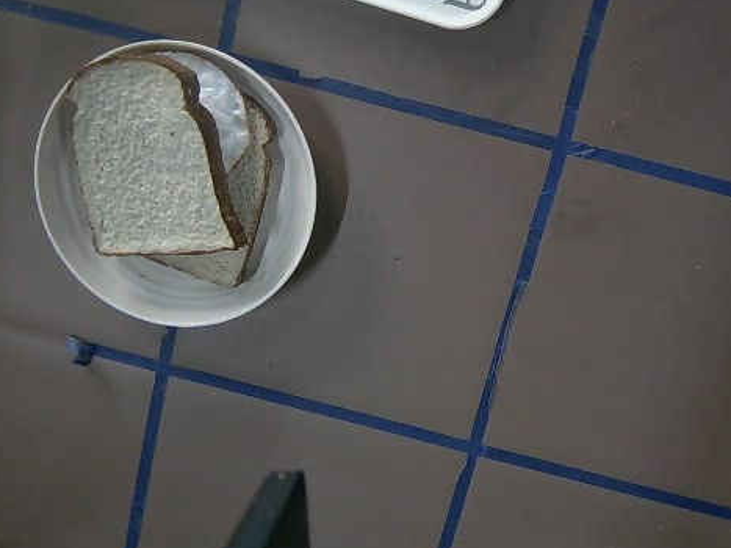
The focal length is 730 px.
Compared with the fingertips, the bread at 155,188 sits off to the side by 22 cm to the left.
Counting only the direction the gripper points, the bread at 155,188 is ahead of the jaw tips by 34 cm.
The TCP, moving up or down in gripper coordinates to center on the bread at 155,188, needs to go 4 cm up.
